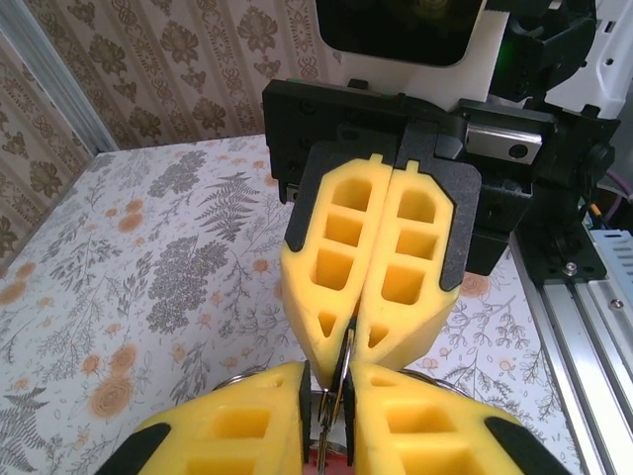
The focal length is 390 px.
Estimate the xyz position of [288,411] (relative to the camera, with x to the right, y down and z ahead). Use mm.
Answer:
(-6, 31, 68)

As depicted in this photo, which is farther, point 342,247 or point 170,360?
point 170,360

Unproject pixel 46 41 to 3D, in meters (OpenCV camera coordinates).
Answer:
(-0.478, -0.345, 0.668)

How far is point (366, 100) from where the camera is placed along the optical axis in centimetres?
13.1

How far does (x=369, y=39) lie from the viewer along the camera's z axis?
0.116m

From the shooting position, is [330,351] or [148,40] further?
[148,40]

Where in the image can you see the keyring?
(345, 363)

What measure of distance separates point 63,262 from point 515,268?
607 mm

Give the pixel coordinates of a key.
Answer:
[331,461]

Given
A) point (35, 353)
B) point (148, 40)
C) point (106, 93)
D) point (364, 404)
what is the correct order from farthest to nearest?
1. point (106, 93)
2. point (148, 40)
3. point (35, 353)
4. point (364, 404)

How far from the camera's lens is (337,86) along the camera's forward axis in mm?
137

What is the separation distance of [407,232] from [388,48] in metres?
0.056

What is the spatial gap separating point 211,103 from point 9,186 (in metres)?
0.365

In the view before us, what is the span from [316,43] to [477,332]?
51.5 centimetres

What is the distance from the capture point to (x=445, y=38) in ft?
0.349

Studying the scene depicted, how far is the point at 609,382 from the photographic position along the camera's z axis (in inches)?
12.97

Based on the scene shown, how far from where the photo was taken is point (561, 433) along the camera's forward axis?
0.308m

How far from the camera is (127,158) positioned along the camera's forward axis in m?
0.737

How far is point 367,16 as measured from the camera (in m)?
0.109
